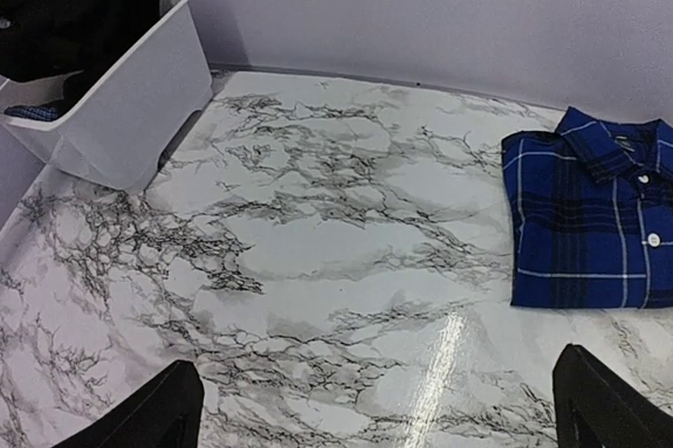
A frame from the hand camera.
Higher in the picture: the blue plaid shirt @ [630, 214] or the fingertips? The blue plaid shirt @ [630, 214] is higher in the picture.
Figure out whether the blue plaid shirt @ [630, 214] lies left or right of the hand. Right, judging by the image.
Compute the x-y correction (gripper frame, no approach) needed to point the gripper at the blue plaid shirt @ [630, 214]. It's 25.3 centimeters to the right and 8.3 centimeters down in the gripper's frame.
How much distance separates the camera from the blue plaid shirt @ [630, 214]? Around 32.7 centimeters.
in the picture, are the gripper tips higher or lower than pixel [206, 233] The gripper tips are lower in the picture.
